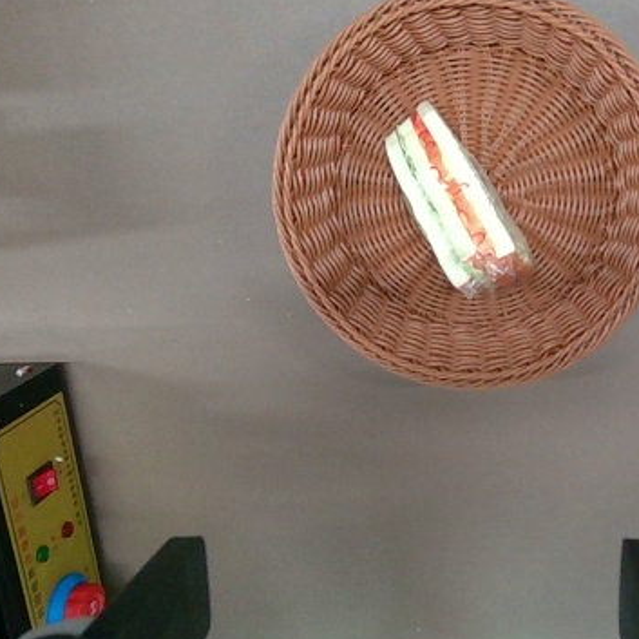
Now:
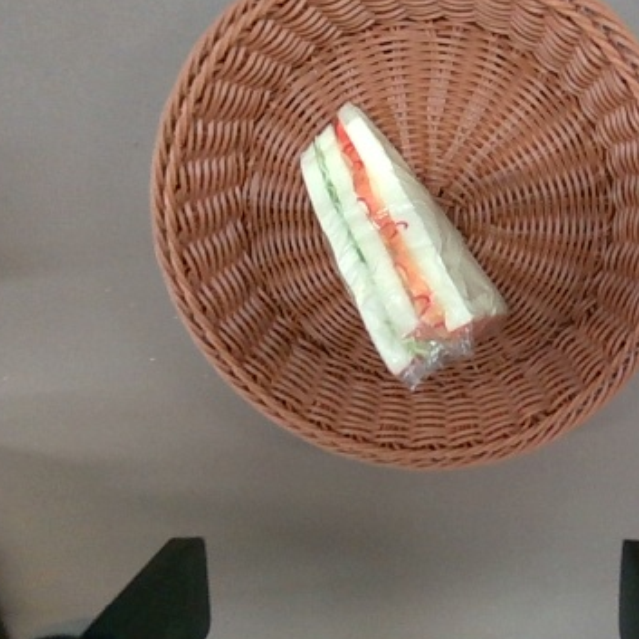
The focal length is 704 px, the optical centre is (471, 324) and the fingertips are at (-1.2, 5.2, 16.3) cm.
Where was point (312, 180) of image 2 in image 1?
[394, 155]
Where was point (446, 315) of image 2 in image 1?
[496, 247]
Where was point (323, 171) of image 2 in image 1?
[403, 149]
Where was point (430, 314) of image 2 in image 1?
[485, 245]
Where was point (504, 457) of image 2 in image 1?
[526, 380]
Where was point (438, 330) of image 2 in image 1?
[490, 257]
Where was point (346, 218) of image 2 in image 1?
[421, 181]
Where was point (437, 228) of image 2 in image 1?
[488, 192]
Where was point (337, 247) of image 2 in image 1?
[414, 201]
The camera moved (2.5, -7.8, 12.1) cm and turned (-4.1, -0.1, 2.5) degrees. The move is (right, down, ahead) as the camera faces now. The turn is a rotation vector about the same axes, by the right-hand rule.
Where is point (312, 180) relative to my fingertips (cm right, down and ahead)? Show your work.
Same point in image 1: (394, 155)
Lens distortion: small
With the camera's turn undone = (394, 155) rotated by (4.1, 0.1, -2.5) degrees = (385, 104)
Shift in y = 104 - 180 = -76 px
Pixels from centre = 104 - 324 = -220 px
Depth = (focal length · move down - pixels from centre · move ahead) / shift = (704 · (-7.8) - (-220) · 12.1) / (-76) = (-5491.2 - (-2662)) / (-76) = -2829.2 / (-76) = 37.2 cm
Right of the camera = (x - centre x) · depth / focal length = (312 - 471) · 37.2 / 704 = -8.4 cm
Down from the camera = (y - centre y) · depth / focal length = (180 - 324) · 37.2 / 704 = -7.6 cm
From the fingertips = (right, down, depth) - fingertips = (-8.4, -7.6, 37.2) - (-1.2, 5.2, 16.3) = (-7.2, -12.8, 20.9) cm
Between the fingers? no
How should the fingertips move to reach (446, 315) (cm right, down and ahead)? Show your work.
Same point in image 1: (496, 247)
Lens distortion: small
With the camera's turn undone = (496, 247) rotated by (4.1, 0.1, -2.5) degrees = (493, 194)
Shift in y = 194 - 315 = -121 px
Pixels from centre = 194 - 324 = -130 px
Depth = (focal length · move down - pixels from centre · move ahead) / shift = (704 · (-7.8) - (-130) · 12.1) / (-121) = (-5491.2 - (-1573)) / (-121) = -3918.2 / (-121) = 32.4 cm
Right of the camera = (x - centre x) · depth / focal length = (446 - 471) · 32.4 / 704 = -1.2 cm
Down from the camera = (y - centre y) · depth / focal length = (315 - 324) · 32.4 / 704 = -0.4 cm
From the fingertips = (right, down, depth) - fingertips = (-1.2, -0.4, 32.4) - (-1.2, 5.2, 16.3) = (0.0, -5.6, 16.1) cm
Between the fingers? no
